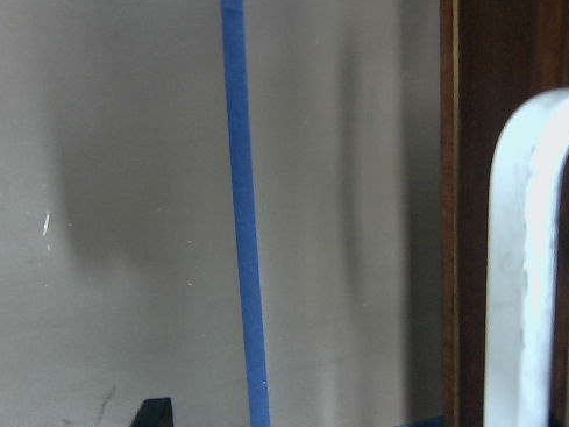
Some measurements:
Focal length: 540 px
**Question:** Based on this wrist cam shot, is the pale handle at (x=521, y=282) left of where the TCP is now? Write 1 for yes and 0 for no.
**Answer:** 0

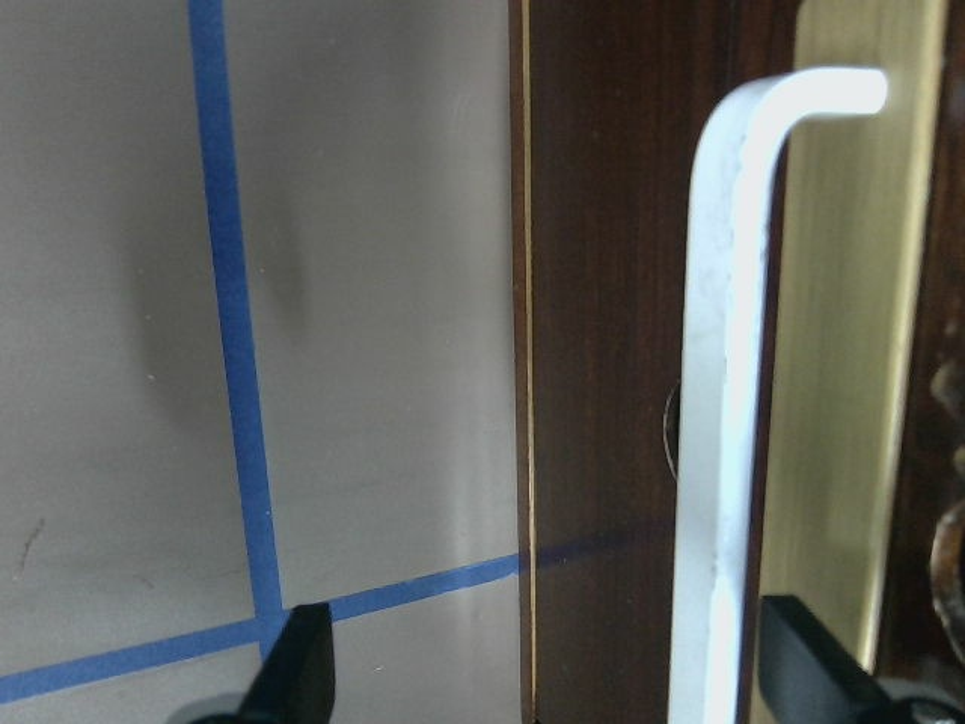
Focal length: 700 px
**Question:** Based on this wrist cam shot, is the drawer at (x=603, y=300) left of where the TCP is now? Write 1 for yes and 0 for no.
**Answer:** 0

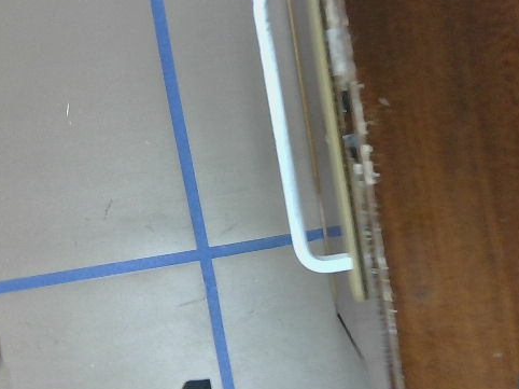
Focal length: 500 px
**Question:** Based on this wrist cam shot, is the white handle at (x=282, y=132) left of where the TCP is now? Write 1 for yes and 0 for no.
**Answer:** 1

